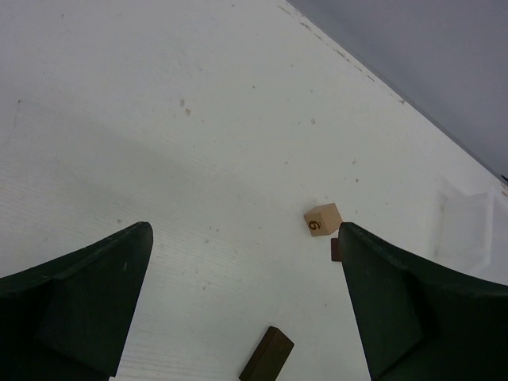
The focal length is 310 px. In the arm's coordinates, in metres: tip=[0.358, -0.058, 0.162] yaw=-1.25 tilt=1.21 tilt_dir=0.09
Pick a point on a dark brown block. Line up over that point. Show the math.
Dark brown block: at (267, 361)
Going straight down, the gripper lands at: (156, 265)
Gap right in the picture ≈ 0.115 m
Gap up in the picture ≈ -0.089 m
Picture right, in the arm's axes = (cos(yaw), sin(yaw)) = (cos(-1.25), sin(-1.25)) = (0.315, -0.949)
Picture up, in the arm's axes = (-sin(yaw), cos(yaw)) = (0.949, 0.315)
Move = gap right × picture right + gap up × picture up = 0.115 × (0.315, -0.949) + (-0.089) × (0.949, 0.315) = (-0.048, -0.137) m
Goal = tip + move = (0.358, -0.058) + (-0.048, -0.137) = (0.310, -0.195) m
Distance to move = √((-0.048)² + (-0.137)²) = 0.145 m
Lined up to begin with (within 0.02 m)? 0.145 ≥ 0.02, so no
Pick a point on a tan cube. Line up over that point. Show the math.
Tan cube: at (323, 220)
Going straight down, the gripper lands at: (156, 265)
Gap right in the picture ≈ 0.181 m
Gap up in the picture ≈ 0.058 m
Picture right, in the arm's axes = (cos(yaw), sin(yaw)) = (cos(-1.25), sin(-1.25)) = (0.315, -0.949)
Picture up, in the arm's axes = (-sin(yaw), cos(yaw)) = (0.949, 0.315)
Move = gap right × picture right + gap up × picture up = 0.181 × (0.315, -0.949) + 0.058 × (0.949, 0.315) = (0.112, -0.153) m
Goal = tip + move = (0.358, -0.058) + (0.112, -0.153) = (0.470, -0.211) m
Distance to move = √(0.112² + (-0.153)²) = 0.190 m
Lined up to begin with (within 0.02 m)? 0.190 ≥ 0.02, so no
